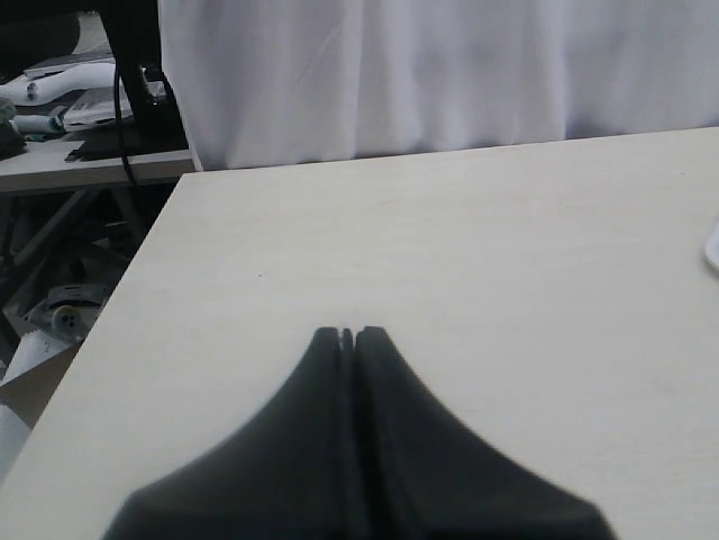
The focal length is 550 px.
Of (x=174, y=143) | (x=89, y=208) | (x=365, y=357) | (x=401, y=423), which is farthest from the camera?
(x=89, y=208)

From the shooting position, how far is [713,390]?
1.104ft

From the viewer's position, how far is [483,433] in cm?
32.7

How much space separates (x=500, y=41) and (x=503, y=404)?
1.397 feet

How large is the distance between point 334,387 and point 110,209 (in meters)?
1.097

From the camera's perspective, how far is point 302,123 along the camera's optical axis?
661 millimetres

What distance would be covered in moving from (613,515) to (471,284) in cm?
20.3

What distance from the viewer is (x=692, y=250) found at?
45.9 centimetres

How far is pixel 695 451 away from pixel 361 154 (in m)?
0.477

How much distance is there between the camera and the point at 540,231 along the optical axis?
50.6 centimetres

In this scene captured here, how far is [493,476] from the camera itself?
0.063 m

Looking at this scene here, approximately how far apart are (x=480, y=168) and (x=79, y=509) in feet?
1.626

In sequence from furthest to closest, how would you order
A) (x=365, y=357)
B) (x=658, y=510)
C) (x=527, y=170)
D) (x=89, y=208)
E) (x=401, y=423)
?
(x=89, y=208) > (x=527, y=170) > (x=658, y=510) > (x=365, y=357) > (x=401, y=423)

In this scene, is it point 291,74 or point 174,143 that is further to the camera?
point 174,143

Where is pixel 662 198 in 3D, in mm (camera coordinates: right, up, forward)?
(293, 45, 536)

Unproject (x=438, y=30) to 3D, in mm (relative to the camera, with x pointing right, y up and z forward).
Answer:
(88, 233, 605)

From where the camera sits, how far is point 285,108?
2.139 feet

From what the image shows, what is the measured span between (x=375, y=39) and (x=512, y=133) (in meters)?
0.201

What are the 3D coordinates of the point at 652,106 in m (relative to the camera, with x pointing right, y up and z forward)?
(0.352, 0.166, 0.668)

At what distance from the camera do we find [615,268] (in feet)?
1.471

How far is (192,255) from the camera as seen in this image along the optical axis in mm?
528

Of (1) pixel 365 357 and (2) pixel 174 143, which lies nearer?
(1) pixel 365 357

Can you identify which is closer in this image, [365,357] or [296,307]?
[365,357]
